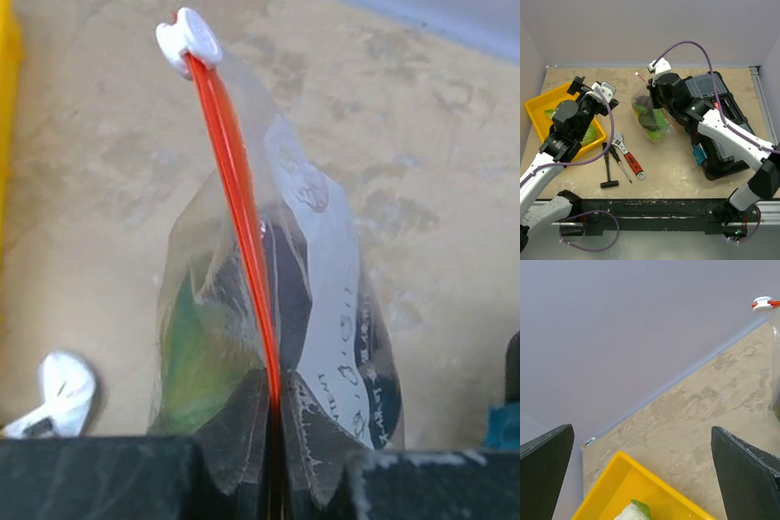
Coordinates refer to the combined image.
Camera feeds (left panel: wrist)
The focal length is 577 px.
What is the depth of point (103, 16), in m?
0.552
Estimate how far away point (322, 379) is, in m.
0.146
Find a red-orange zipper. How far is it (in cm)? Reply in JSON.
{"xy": [238, 187], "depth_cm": 13.5}
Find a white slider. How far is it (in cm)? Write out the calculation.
Position in the image: (189, 41)
Endpoints: (168, 60), (209, 29)
Size in the image = sqrt((209 - 168)^2 + (60 - 29)^2) = 51 px
True size ≈ 1.2 cm
Depth = focal length * true size / size in the image = 577 * 1.2 / 51 = 13.6 cm
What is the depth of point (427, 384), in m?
0.411
